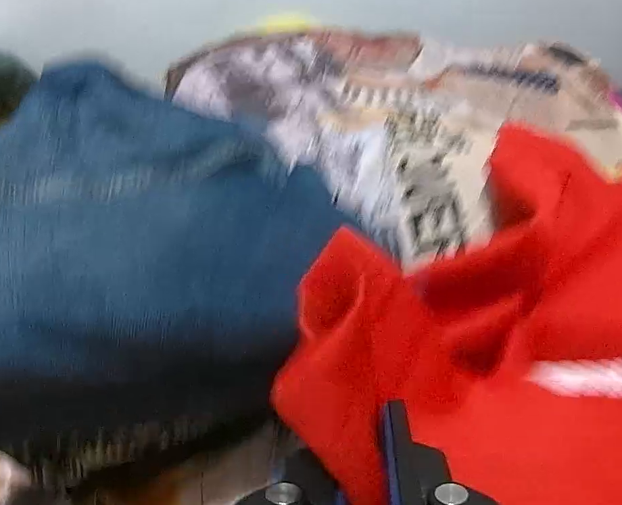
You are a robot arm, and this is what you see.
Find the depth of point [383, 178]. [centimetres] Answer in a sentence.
The camera is separated from point [383, 178] by 35.2 cm.
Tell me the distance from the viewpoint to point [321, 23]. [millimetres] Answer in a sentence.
Point [321, 23] lies at roughly 1187 mm from the camera.
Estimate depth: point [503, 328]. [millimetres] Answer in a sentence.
From the viewpoint of this photo, point [503, 328] is 186 mm away.
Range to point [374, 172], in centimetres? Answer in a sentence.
The estimated depth of point [374, 172] from the camera is 36.3 cm.
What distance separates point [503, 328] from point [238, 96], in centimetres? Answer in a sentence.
The straight-line distance between point [503, 328] and point [238, 96] is 42.1 cm.
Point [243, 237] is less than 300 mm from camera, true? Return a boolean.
True
